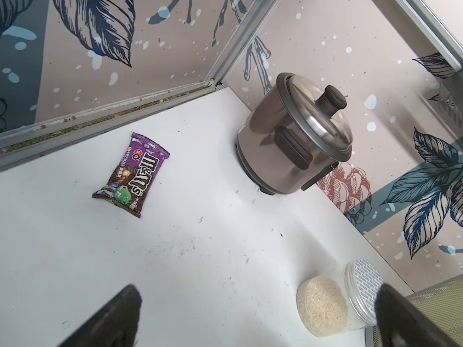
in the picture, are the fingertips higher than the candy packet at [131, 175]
No.
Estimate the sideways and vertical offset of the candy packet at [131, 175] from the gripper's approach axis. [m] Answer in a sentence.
The in-plane displacement from the gripper axis to the candy packet at [131, 175] amounts to 0.168 metres left and 0.077 metres down.
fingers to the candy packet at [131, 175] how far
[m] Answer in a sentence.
The candy packet at [131, 175] is located 0.287 metres from the end effector's fingertips.
